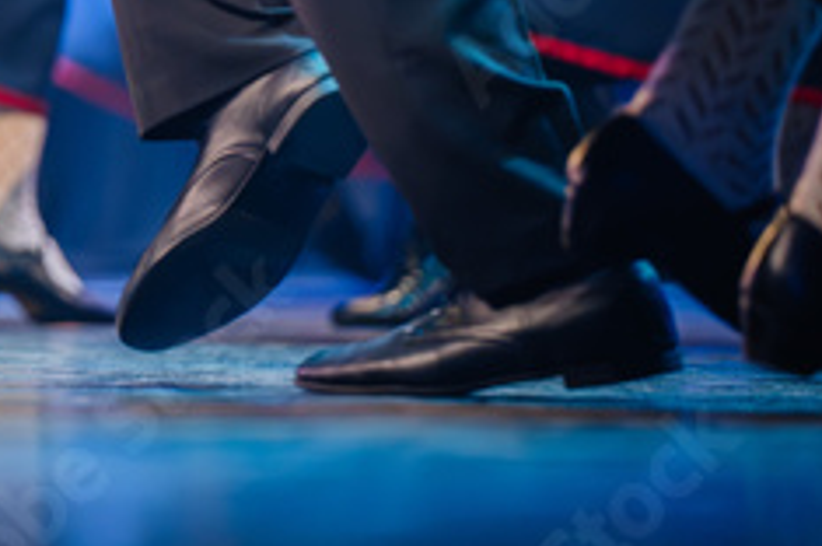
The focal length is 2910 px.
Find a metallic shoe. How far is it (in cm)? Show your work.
Location: (243, 208)
Edge pixels: (145, 348), (330, 75)
Size in pixels = sqrt((330 - 145)^2 + (348 - 75)^2) = 330 px
Real size: about 27.1 cm
Depth = focal length * real size / size in pixels = 2910 * 27.1 / 330 = 239.0 cm
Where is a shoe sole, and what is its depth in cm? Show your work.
Location: (508, 379)
Edge pixels: (299, 386), (680, 365)
Size in pixels = sqrt((680 - 299)^2 + (386 - 365)^2) = 382 px
Real size: about 27.8 cm
Depth = focal length * real size / size in pixels = 2910 * 27.8 / 382 = 211.8 cm
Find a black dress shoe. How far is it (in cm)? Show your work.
Location: (512, 341)
Edge pixels: (299, 376), (673, 320)
Size in pixels = sqrt((673 - 299)^2 + (376 - 320)^2) = 378 px
Real size: about 27.6 cm
Depth = focal length * real size / size in pixels = 2910 * 27.6 / 378 = 212.5 cm
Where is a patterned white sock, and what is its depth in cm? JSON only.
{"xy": [732, 82], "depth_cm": 209.8}
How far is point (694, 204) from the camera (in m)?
2.07
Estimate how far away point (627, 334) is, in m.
2.10
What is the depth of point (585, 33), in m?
2.85
